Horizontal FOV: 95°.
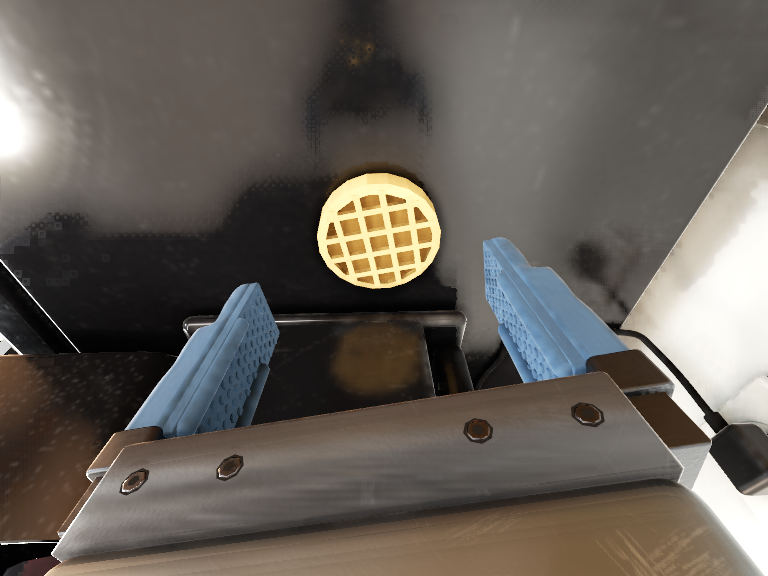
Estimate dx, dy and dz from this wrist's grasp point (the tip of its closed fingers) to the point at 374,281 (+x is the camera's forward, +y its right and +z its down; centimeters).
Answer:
(10.6, -0.3, -0.5)

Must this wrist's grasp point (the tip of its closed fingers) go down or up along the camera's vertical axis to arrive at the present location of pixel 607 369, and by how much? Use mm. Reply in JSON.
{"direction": "down", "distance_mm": 17}

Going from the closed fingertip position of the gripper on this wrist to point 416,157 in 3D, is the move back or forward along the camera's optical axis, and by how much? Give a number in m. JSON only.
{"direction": "forward", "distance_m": 0.068}

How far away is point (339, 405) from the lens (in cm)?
22.3

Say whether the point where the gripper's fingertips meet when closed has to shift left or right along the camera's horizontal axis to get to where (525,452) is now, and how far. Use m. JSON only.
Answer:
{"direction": "right", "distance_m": 0.026}

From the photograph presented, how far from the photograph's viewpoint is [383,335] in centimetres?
26.8

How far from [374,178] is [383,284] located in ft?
0.259

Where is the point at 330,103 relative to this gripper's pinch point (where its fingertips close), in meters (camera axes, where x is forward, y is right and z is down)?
(0.046, -0.026, -0.105)

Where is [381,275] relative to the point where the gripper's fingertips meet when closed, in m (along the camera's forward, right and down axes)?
(0.108, 0.002, -0.010)

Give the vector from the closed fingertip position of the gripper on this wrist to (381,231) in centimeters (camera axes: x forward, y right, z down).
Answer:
(7.8, 0.2, -3.8)

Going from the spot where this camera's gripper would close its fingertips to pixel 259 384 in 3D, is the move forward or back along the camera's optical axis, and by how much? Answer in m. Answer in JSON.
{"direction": "back", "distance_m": 0.025}

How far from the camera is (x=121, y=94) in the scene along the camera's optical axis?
0.628ft

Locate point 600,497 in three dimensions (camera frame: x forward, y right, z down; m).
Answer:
(0.046, 0.028, 0.027)

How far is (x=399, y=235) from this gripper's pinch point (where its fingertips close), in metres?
0.094

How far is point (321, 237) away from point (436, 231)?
77 millimetres

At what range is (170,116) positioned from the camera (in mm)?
200

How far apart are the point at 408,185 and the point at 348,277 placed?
0.258ft

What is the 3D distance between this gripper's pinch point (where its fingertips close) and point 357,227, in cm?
9.1

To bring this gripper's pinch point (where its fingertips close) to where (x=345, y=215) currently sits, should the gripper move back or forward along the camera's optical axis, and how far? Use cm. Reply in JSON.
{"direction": "forward", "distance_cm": 7.0}

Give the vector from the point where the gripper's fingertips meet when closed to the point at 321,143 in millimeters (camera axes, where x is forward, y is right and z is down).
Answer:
(60, -34, -88)
